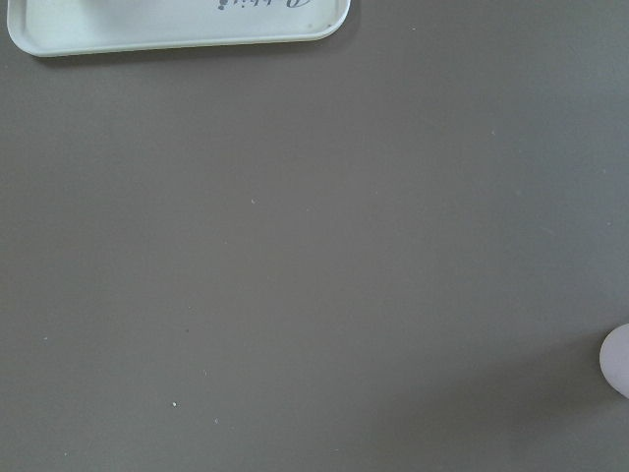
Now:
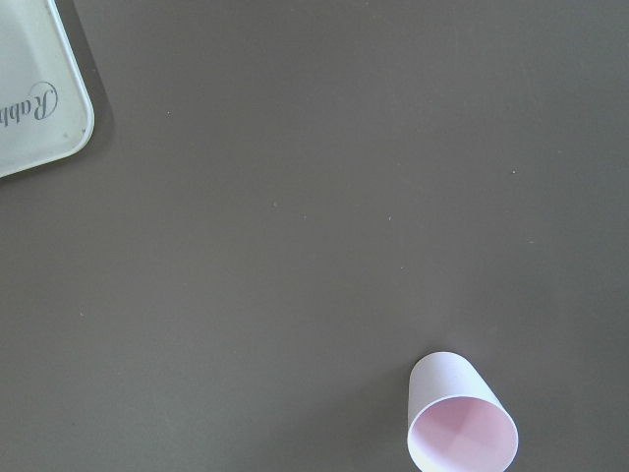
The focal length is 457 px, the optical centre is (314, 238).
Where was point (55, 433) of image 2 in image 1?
[162, 338]
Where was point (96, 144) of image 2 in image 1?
[338, 38]
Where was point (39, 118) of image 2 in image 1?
[290, 6]
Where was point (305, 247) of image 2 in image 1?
[515, 180]
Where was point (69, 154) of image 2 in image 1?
[312, 39]
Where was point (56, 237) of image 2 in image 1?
[259, 117]
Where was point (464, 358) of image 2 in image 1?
out of view
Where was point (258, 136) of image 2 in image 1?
[494, 66]
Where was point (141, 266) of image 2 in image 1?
[337, 165]
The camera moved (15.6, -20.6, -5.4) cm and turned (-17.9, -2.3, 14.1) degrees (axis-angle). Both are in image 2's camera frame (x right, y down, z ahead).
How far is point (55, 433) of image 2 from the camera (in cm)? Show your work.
In image 1: (162, 338)
Lens distortion: small
With the camera's turn undone = (162, 338) rotated by (17.9, 2.3, -14.1) degrees = (197, 225)
Disparity in y = 225 − 433 = -208 px
Pixels from centre = 225 − 238 = -13 px
Depth = (focal length × move down − pixels from centre × move ahead) ÷ disparity = (457 × (-20.6) − (-13) × (-5.4)) ÷ (-208) = (-9414.2 − 70.2) ÷ (-208) = -9484.4 ÷ (-208) = 45.6 cm
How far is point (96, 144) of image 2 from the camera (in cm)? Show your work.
In image 1: (338, 38)
Lens distortion: small
With the camera's turn undone = (338, 38) rotated by (17.9, 2.3, -14.1) degrees = (283, -168)
Disparity in y = -168 − 144 = -312 px
Pixels from centre = -168 − 238 = -406 px
Depth = (focal length × move down − pixels from centre × move ahead) ÷ disparity = (457 × (-20.6) − (-406) × (-5.4)) ÷ (-312) = (-9414.2 − 2192.4) ÷ (-312) = -11606.6 ÷ (-312) = 37.2 cm
